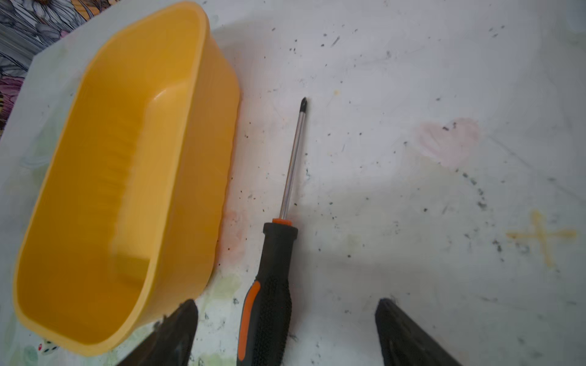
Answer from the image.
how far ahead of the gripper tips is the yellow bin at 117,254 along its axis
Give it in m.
0.104m
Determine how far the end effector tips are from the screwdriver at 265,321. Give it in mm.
33mm
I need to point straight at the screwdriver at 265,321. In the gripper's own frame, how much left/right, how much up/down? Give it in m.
left by 0.012m / down by 0.028m
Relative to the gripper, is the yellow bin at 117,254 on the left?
yes
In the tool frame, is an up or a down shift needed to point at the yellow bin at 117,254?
down
